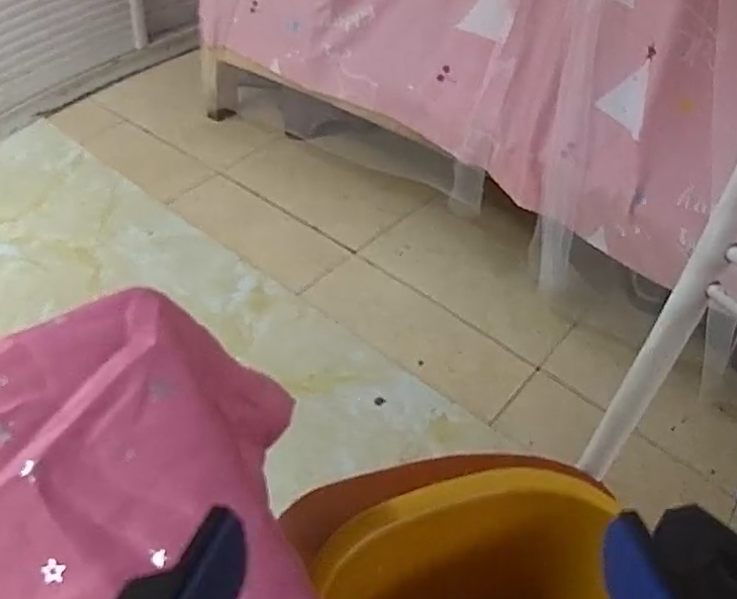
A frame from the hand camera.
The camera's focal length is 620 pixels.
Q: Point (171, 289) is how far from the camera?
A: 137.1 centimeters
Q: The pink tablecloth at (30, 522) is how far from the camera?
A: 20.3 centimeters
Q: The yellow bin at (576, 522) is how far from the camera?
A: 35.9 centimeters
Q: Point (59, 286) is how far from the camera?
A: 136.2 centimeters
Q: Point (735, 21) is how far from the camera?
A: 92.1 centimeters
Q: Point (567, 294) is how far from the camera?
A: 139.2 centimeters
